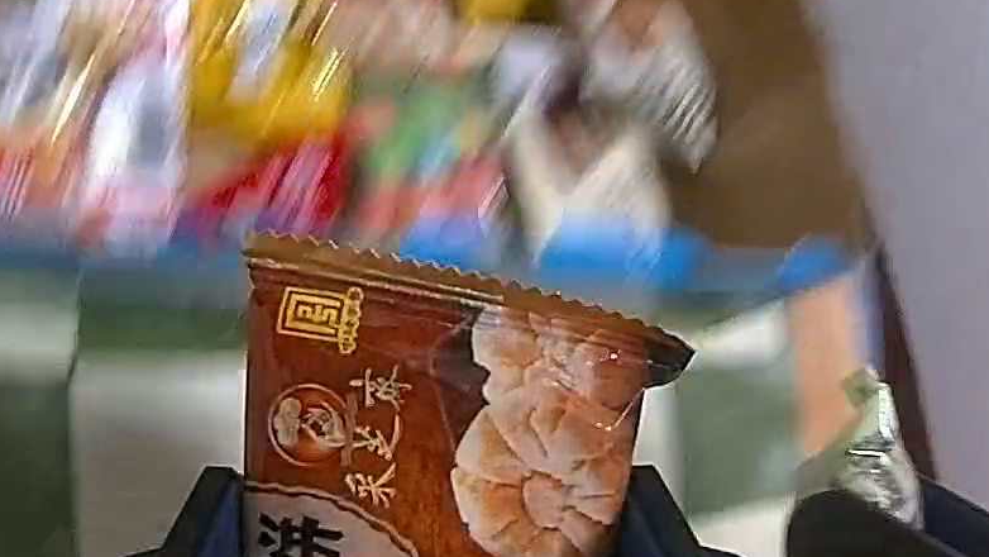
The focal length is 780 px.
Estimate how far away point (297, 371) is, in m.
0.103
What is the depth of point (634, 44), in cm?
31.4
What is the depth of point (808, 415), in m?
0.360
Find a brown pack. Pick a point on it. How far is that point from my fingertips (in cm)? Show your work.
Where the fingertips would meet: pixel (425, 477), depth ≈ 13.1 cm
Brown pack: pixel (436, 425), depth ≈ 10.3 cm
Ahead = object depth - fingertip depth = 10.3 - 13.1 = -2.8 cm
Right of the fingertips ≈ 0.2 cm
Down from the fingertips ≈ -1.4 cm
Straight-line distance = √(ahead² + right² + down²) = √((-2.8)² + 0.2² + (-1.4)²) = 3.1 cm
